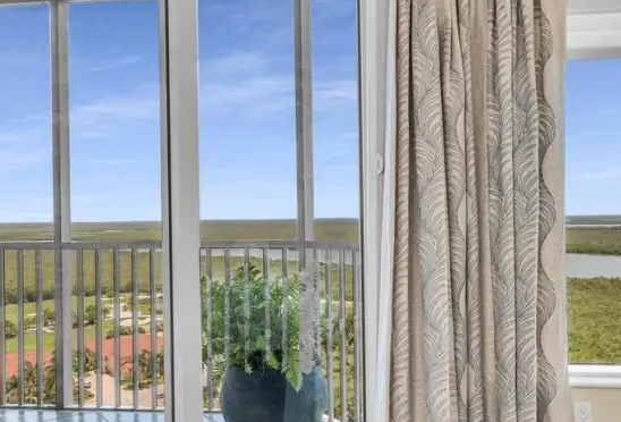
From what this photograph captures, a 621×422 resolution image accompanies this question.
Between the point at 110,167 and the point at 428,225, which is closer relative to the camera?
the point at 110,167

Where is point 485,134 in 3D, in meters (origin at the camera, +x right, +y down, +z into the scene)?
(0.70, -0.31, 2.37)

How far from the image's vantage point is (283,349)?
224 cm

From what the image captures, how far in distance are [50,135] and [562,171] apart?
1.90m

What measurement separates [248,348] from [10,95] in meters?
1.11

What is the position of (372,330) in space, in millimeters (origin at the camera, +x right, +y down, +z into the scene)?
(253, 489, 2428)

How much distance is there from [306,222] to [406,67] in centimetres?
71

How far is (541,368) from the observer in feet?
7.82

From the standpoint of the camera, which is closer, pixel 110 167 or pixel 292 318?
pixel 110 167

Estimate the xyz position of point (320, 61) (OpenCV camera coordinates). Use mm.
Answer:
(39, -579, 2348)

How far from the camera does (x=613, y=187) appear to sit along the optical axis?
106 inches

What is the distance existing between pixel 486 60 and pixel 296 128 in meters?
0.82

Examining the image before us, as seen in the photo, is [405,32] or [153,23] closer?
[153,23]

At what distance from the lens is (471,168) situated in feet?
7.72

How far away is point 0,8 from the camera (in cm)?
171

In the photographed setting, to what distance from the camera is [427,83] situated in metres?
2.29

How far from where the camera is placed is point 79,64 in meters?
1.83

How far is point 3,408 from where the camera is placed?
175 cm

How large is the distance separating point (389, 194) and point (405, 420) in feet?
2.85

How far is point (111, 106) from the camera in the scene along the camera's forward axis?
6.19 ft

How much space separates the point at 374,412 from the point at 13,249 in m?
1.45
